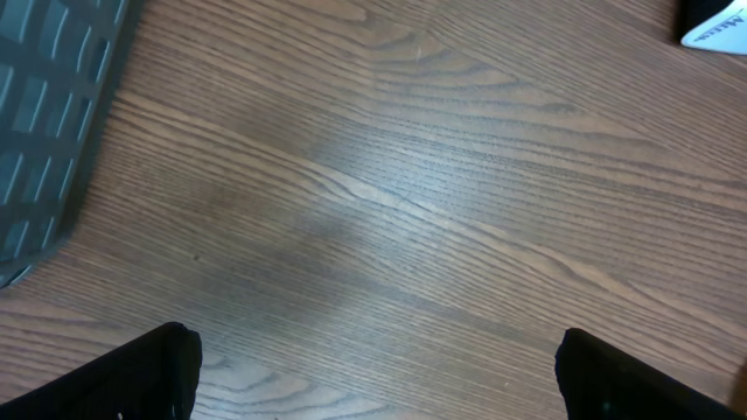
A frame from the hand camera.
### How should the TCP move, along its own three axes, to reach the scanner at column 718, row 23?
10.4 in to the right, 2.9 in up, 10.0 in forward.

